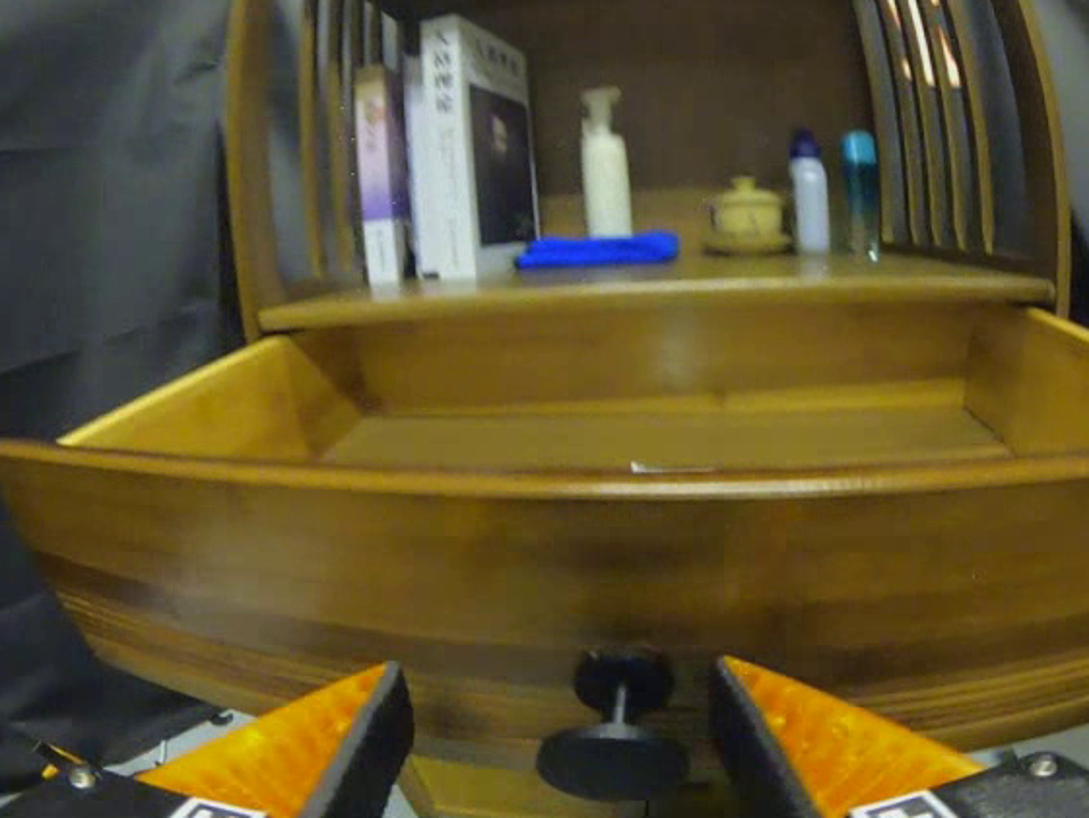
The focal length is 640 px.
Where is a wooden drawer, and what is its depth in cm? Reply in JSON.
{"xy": [895, 494], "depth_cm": 12.8}
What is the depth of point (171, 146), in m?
0.850
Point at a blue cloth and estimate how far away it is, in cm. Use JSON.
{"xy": [645, 247], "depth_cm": 53.5}
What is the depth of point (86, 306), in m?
0.760
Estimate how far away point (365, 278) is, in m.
0.557
